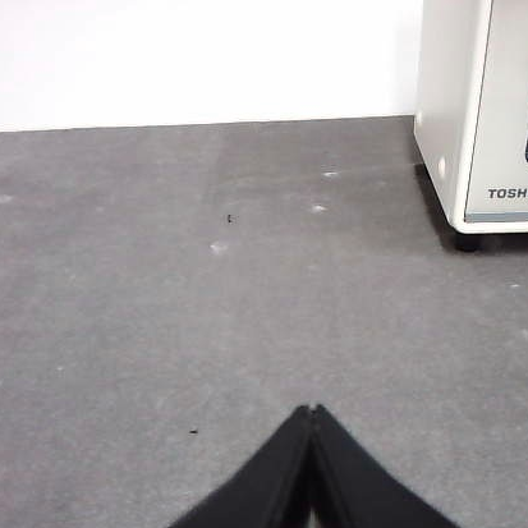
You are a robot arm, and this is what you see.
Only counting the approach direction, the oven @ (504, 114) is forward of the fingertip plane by 27 cm.
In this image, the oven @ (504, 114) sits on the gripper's right.
